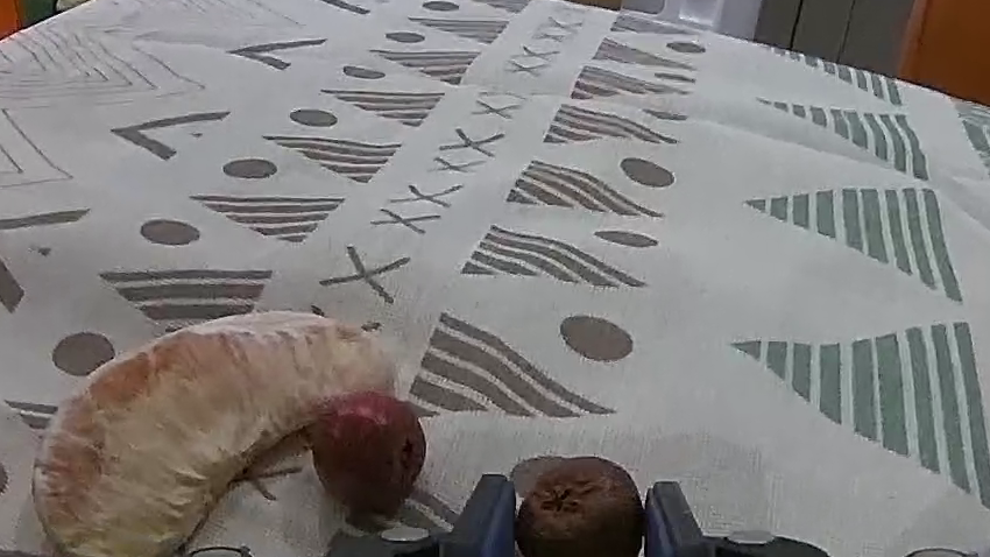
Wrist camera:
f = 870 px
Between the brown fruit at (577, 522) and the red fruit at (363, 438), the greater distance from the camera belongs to the red fruit.
